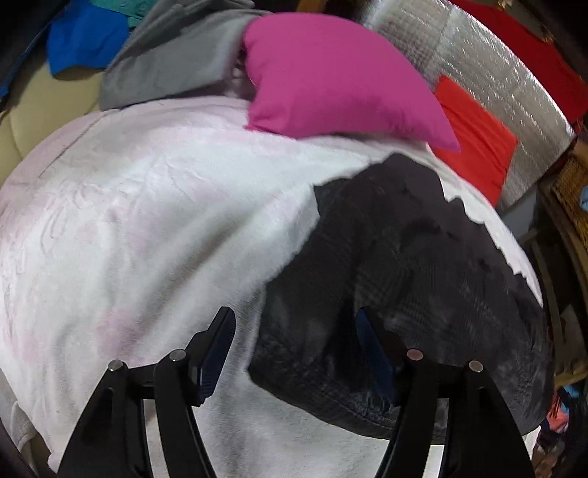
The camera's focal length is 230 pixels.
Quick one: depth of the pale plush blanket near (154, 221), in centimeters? About 16.6 cm
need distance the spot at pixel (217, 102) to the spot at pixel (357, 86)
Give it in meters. About 0.229 m
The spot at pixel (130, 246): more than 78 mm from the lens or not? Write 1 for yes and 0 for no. 1
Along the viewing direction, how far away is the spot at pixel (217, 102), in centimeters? About 30.7 cm
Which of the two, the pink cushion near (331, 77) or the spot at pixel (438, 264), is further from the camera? The pink cushion near (331, 77)
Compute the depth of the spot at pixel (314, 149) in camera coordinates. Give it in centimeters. About 28.1 cm
